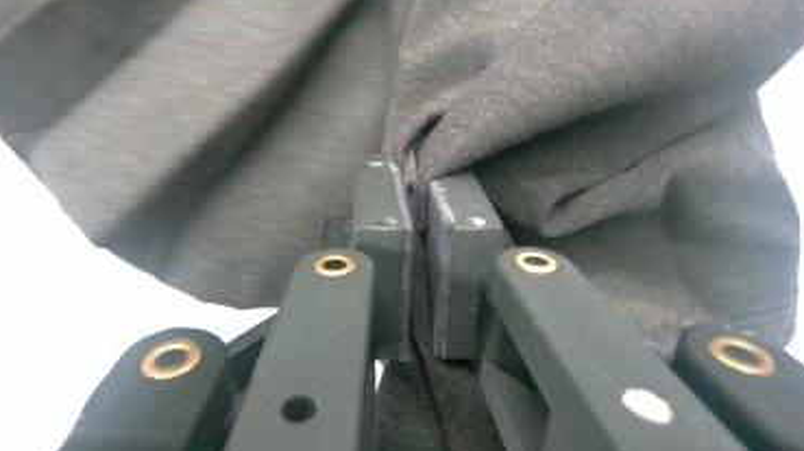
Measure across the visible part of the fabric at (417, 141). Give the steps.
Actual size ~ 24.3 cm
Edge pixels: (9, 141), (770, 141)
Size in pixels = 770 - 9 = 761 px
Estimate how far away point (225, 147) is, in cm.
16.1
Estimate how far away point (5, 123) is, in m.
0.176
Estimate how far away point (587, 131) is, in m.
0.115
